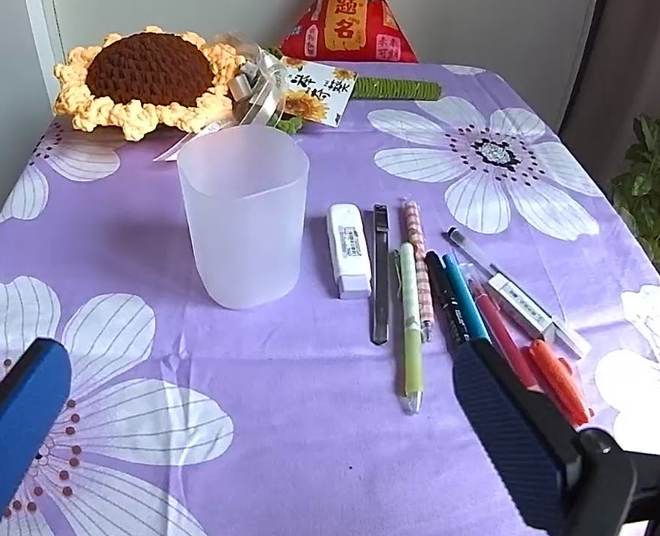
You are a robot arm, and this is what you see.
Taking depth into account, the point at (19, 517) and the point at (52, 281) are 0.173m apart.
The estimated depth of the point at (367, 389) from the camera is 0.263m.
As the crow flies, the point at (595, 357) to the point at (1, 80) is 0.889m.
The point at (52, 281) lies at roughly 0.286m from the camera.
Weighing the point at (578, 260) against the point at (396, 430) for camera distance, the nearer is the point at (396, 430).
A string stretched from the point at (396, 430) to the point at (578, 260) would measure 0.223m.
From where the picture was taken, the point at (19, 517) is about 0.177m away.
